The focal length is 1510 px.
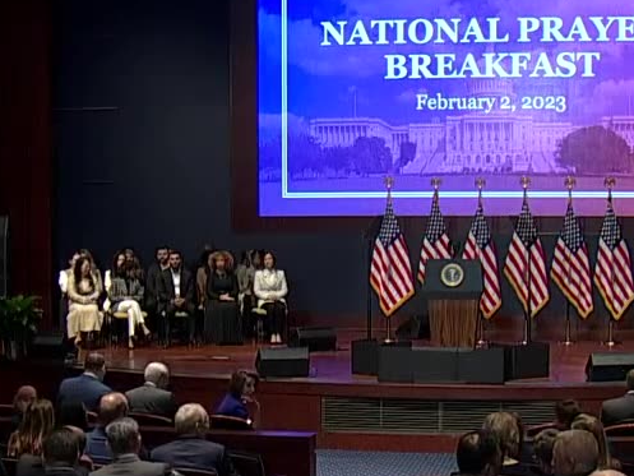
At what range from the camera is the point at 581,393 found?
471 inches

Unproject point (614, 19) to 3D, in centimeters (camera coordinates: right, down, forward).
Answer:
(324, -237, 1654)

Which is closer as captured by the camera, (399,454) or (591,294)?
(399,454)

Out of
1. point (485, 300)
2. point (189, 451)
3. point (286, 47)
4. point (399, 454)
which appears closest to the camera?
point (189, 451)

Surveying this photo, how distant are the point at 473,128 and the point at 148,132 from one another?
3.86 metres

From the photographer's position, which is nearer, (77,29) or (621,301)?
(621,301)

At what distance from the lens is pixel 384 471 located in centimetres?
1115

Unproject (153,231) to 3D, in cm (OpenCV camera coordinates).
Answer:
(-190, -7, 1778)

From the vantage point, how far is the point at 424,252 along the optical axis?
15.0 m

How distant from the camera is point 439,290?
1296 centimetres

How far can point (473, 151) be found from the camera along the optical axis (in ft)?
54.9

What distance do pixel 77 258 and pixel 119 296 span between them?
59 cm

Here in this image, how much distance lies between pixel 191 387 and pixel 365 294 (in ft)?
16.4

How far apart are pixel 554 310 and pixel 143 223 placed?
488cm

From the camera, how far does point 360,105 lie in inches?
668

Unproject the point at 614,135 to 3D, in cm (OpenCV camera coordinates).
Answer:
(325, -112, 1656)

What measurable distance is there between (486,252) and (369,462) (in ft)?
12.0

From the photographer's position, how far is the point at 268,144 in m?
17.3

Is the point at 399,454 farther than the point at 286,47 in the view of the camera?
No

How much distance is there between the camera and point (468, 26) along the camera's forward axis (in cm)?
1682

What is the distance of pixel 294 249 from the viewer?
17.4m

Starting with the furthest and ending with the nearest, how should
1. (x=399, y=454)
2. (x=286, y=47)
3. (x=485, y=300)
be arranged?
(x=286, y=47)
(x=485, y=300)
(x=399, y=454)

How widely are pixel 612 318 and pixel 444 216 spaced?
8.63ft
